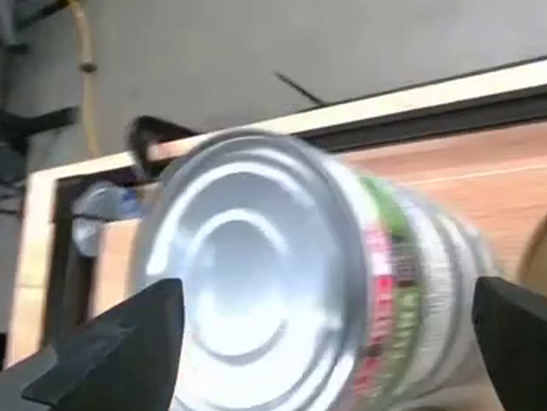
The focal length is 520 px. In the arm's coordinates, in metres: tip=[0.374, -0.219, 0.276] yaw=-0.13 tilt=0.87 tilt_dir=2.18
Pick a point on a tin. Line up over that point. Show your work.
Tin: at (311, 256)
Going straight down, the gripper lands at: (359, 301)
Error right in the picture ≈ -0.012 m
Error up in the picture ≈ 0.012 m
Picture right, in the arm's axes = (cos(yaw), sin(yaw)) = (cos(-0.13), sin(-0.13)) = (0.992, -0.130)
Picture up, in the arm's axes = (-sin(yaw), cos(yaw)) = (0.130, 0.992)
Move = error right × picture right + error up × picture up = -0.012 × (0.992, -0.130) + 0.012 × (0.130, 0.992) = (-0.010, 0.013) m
Target = tip + move = (0.374, -0.219) + (-0.010, 0.013) = (0.364, -0.206) m
Distance to move = √((-0.010)² + 0.013²) = 0.016 m
Lined up before moving (within 0.02 m)? 0.016 < 0.02, so yes
